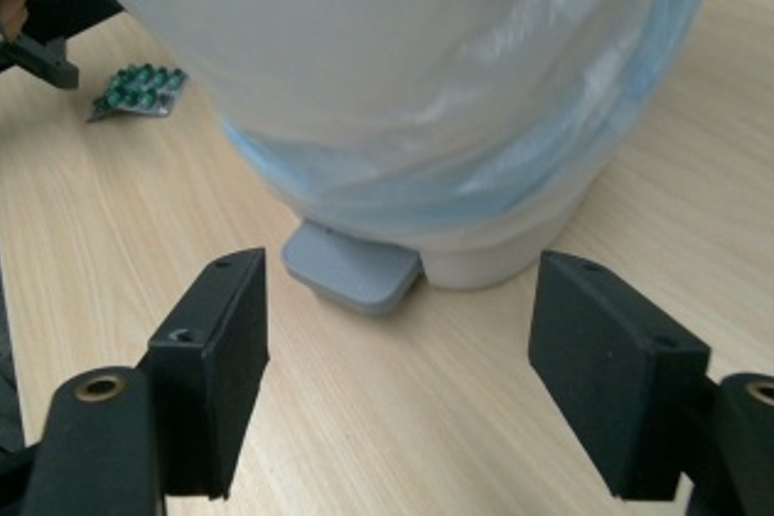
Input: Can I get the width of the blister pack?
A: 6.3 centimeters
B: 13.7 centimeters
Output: A
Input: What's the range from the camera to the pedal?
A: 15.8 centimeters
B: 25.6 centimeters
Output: B
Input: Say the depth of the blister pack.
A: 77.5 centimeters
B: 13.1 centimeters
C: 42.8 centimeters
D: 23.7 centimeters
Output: C
